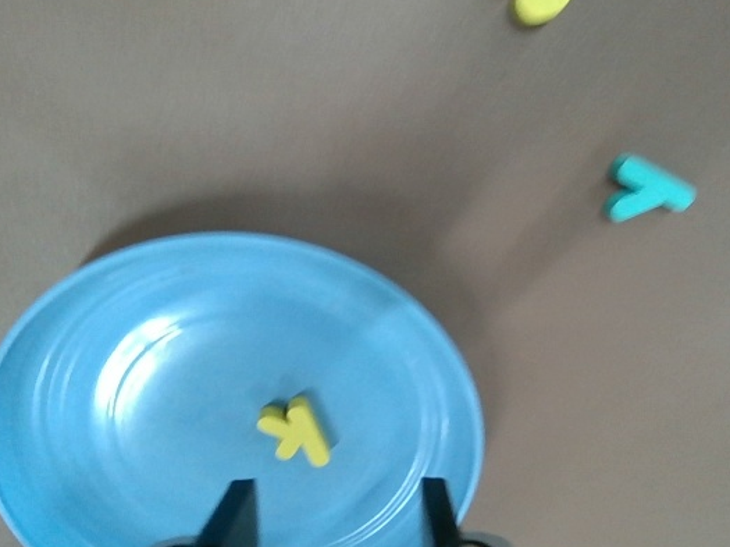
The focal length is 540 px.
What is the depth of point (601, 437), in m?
0.261
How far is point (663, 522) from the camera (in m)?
0.287
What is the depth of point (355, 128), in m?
0.196
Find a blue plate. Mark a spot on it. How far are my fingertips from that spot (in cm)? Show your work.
Where the fingertips would meet: at (339, 506), depth ≈ 16.4 cm
Blue plate: at (104, 380), depth ≈ 21.7 cm
Forward = object depth − fingertip depth = 21.7 − 16.4 = 5.3 cm
Right of the fingertips ≈ -9.8 cm
Down from the fingertips ≈ -3.1 cm
Total distance = √(forward² + right² + down²) = √(5.3² + (-9.8)² + (-3.1)²) = 11.6 cm
